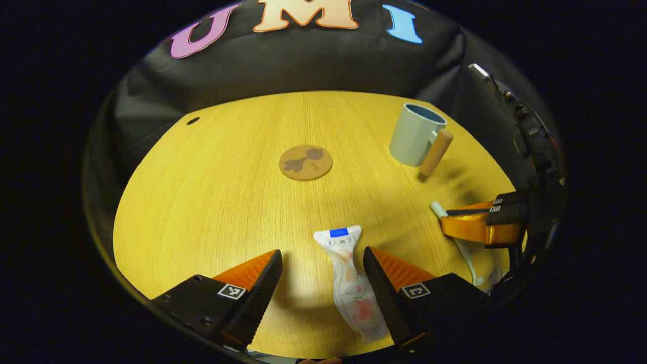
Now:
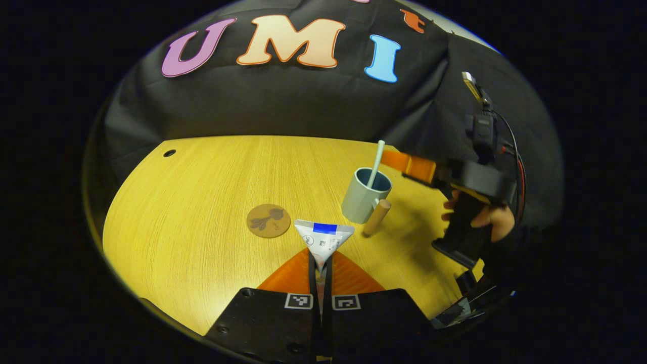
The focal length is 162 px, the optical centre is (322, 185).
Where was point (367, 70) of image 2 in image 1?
[390, 31]
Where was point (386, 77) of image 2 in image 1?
[411, 39]
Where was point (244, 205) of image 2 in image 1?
[276, 148]
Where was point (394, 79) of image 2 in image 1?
[419, 40]
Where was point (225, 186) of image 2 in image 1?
[253, 136]
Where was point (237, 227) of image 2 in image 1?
[268, 171]
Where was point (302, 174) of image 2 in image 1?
[339, 120]
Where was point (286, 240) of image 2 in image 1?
[329, 184]
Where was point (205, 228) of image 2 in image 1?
[228, 177]
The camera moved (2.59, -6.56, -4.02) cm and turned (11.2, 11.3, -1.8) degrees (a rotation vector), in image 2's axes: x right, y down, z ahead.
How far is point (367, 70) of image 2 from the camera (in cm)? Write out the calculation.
Match in image 1: (390, 31)
Lens distortion: too large to triangulate
Depth by eye ≈ 45.3 cm
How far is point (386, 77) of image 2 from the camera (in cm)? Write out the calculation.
Match in image 1: (411, 39)
Lens distortion: too large to triangulate
Depth by eye ≈ 48.8 cm
